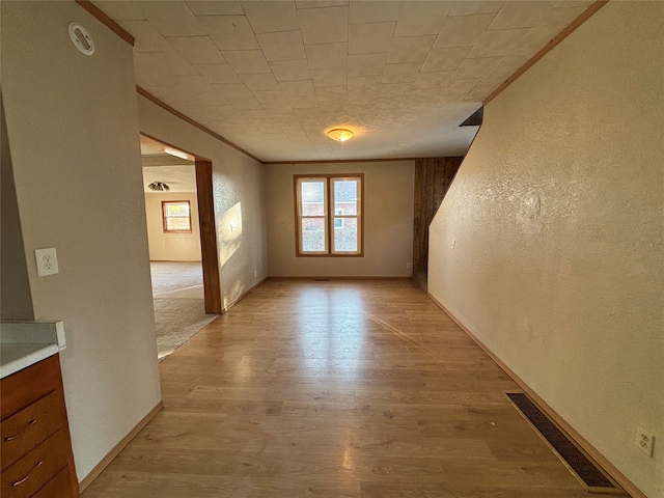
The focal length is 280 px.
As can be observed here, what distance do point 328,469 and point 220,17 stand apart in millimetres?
2526

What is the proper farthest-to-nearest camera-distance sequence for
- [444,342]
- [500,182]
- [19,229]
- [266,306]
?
1. [266,306]
2. [444,342]
3. [500,182]
4. [19,229]

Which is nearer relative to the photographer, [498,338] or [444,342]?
[498,338]

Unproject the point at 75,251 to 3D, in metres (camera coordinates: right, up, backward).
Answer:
(-1.25, -0.01, -1.34)

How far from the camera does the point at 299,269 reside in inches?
241

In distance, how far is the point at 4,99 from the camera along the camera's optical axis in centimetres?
106

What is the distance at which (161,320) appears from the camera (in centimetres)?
368

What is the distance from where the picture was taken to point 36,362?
1052mm

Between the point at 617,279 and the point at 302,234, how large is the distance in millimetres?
5190

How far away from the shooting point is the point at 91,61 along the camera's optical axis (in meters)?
1.44

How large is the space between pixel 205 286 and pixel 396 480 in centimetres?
331

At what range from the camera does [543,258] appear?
1867 mm

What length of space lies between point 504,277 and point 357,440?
5.65 ft

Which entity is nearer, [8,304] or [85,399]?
[8,304]

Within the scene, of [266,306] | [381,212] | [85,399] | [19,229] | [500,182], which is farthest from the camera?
[381,212]

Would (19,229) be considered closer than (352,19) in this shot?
Yes

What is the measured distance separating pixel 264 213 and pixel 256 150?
4.95 ft

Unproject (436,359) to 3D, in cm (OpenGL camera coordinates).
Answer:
(96, -102, -254)

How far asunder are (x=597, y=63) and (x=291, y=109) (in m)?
2.34

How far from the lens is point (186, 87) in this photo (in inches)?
91.4

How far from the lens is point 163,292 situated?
515 centimetres

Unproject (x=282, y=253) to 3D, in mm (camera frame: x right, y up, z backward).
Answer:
(-1091, -103, -6102)

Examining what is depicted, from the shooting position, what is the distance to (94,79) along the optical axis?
1457mm
